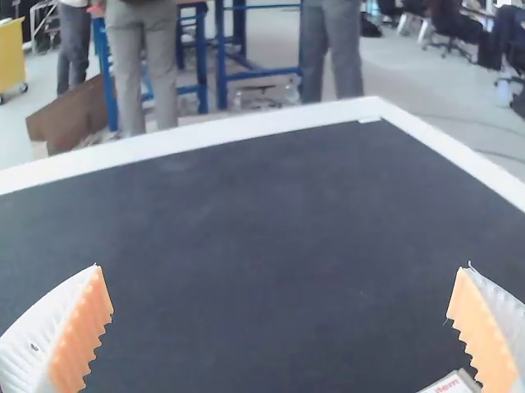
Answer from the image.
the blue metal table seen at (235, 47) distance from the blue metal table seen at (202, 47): 57 inches.
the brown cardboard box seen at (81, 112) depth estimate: 112 inches.
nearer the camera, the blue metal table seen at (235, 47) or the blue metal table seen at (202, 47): The blue metal table seen at (202, 47).
